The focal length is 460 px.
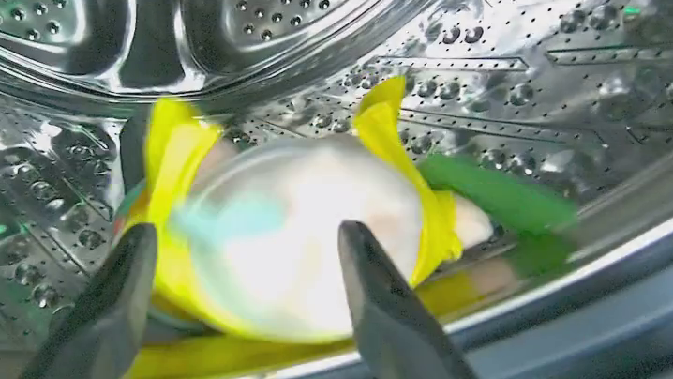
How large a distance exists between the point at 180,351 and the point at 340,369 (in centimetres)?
4.8

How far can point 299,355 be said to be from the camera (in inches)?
5.17

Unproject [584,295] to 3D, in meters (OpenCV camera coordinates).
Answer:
(0.067, 0.029, 0.135)

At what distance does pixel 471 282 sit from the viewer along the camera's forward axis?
6.04 inches

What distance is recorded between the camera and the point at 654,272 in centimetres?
13.2

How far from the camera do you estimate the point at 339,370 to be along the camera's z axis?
0.130 metres

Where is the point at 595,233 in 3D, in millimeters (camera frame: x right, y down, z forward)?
(76, 13, 147)

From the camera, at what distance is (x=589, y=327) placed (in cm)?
13.0

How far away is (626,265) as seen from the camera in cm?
13.5

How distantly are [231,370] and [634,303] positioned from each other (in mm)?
109

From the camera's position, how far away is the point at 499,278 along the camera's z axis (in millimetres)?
150

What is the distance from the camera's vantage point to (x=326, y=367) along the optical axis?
12.9cm

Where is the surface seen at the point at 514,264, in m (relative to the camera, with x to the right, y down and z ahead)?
(0.055, 0.024, 0.153)

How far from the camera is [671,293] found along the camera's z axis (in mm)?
128

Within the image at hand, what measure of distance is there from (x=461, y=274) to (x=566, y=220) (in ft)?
0.124
